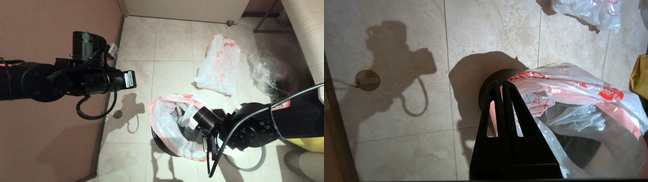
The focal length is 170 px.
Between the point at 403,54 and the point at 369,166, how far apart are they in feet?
1.196

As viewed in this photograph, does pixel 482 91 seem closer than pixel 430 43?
No

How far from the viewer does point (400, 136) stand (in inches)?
20.54

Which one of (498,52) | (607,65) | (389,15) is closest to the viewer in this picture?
(389,15)

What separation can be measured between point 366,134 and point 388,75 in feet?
0.625

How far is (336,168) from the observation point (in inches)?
17.53

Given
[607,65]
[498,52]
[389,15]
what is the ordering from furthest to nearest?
[607,65], [498,52], [389,15]

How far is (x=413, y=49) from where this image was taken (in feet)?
1.553

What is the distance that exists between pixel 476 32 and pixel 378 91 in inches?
12.96

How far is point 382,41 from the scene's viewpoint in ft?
1.471

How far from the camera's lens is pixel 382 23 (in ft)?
1.438

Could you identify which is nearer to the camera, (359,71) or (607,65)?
(359,71)

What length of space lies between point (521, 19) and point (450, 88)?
1.026 ft

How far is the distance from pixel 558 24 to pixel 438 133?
1.779 feet

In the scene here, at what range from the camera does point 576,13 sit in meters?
0.526

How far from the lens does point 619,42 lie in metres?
0.657

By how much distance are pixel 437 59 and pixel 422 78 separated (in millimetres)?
74

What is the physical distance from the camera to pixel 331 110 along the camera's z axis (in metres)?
0.435

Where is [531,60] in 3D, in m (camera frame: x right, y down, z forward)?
(0.153, -0.103, 0.577)

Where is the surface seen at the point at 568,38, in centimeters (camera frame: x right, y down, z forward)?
(28.8, -18.2, 59.4)

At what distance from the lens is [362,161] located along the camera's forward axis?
51.0 centimetres

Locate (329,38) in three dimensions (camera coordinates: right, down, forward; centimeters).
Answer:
(-38.8, -13.1, 41.8)

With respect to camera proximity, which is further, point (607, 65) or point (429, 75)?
point (607, 65)
